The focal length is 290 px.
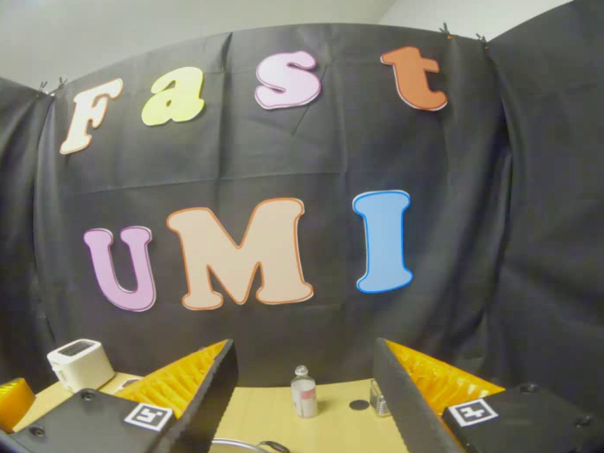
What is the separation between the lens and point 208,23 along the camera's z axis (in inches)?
30.06

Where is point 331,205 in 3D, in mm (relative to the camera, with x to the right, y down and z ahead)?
(76, -62, 709)

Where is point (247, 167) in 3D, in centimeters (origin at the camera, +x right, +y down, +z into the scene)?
(-14.3, -17.4, 70.7)

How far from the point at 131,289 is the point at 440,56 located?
1.310 meters

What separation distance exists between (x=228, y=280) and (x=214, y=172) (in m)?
0.329

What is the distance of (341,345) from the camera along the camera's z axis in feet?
2.415

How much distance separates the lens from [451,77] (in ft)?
2.232

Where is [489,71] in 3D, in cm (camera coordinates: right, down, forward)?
(64.9, -61.3, 66.4)

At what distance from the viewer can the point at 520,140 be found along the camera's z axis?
0.625 meters

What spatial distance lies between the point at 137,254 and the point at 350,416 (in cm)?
78.4

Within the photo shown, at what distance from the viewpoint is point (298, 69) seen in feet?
2.286

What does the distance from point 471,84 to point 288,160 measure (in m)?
0.669

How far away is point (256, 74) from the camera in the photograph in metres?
0.697

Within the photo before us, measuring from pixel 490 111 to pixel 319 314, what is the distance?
2.886ft

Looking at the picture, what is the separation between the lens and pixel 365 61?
682 mm

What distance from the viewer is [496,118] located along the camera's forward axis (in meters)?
0.669

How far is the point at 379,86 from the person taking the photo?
687 mm

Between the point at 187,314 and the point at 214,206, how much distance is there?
0.368 meters
